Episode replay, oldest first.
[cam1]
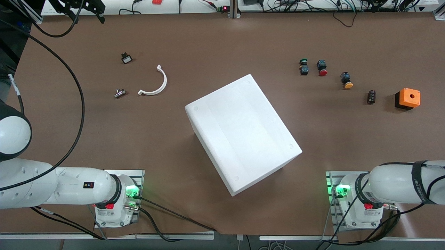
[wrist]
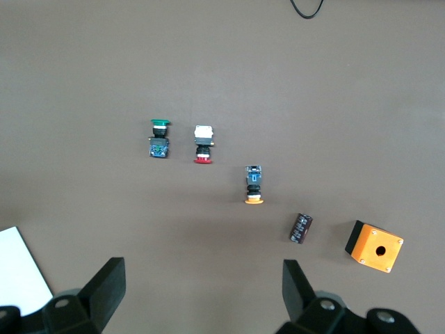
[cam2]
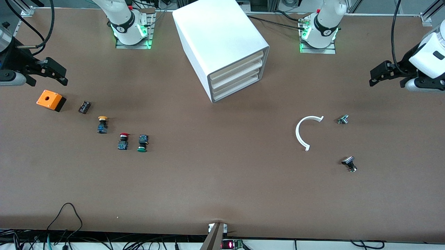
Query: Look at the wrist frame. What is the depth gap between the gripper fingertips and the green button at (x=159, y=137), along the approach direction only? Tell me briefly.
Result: 41.9 centimeters forward.
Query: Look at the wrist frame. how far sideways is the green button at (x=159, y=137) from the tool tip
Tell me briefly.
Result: It's 12.2 centimeters left.
